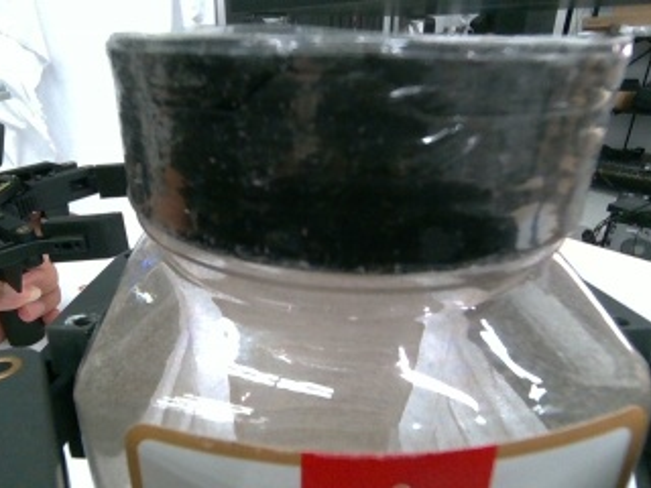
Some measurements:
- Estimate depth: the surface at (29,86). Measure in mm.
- 1341 millimetres
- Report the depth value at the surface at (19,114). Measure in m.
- 1.32 metres
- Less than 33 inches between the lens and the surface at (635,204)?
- no
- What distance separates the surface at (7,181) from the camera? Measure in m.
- 0.25 metres
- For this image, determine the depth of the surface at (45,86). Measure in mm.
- 1422 millimetres
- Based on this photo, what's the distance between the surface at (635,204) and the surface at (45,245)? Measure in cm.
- 169 centimetres
